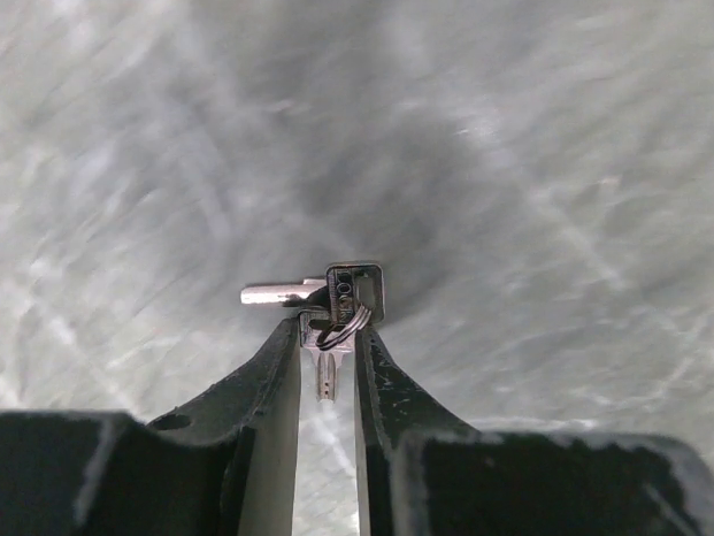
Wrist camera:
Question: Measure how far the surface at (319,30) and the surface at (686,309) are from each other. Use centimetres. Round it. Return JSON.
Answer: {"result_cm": 13}

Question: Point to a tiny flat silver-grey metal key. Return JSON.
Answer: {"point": [271, 295]}

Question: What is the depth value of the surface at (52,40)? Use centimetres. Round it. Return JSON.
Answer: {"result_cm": 11}

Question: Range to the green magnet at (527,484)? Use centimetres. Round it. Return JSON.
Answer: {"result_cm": null}

